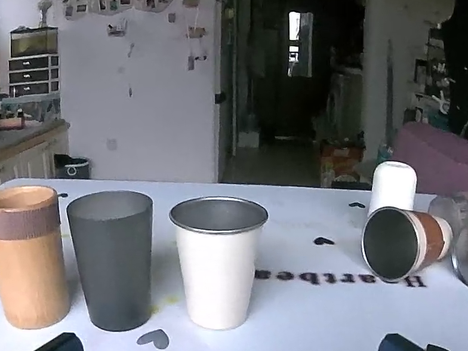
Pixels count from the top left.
Which of the tan cup at pixel [21, 216] or the white cup at pixel [396, 181] would come nearer the other if slid leftward in the camera's view?
a: the white cup
b: the tan cup
a
After exchanging the positions of the white cup at pixel [396, 181] and the tan cup at pixel [21, 216], would the camera see the tan cup at pixel [21, 216] as the more distant of the two?
a: no
b: yes
b
Hauling the tan cup at pixel [21, 216] over to the white cup at pixel [396, 181], which side of the tan cup at pixel [21, 216] is the leading side, left or right?
a: right
b: left
a
With only the camera's flash lighting them and equally reflective surfaces, which should I tell someone will look brighter, the tan cup at pixel [21, 216] or the white cup at pixel [396, 181]?
a: the white cup
b: the tan cup
b
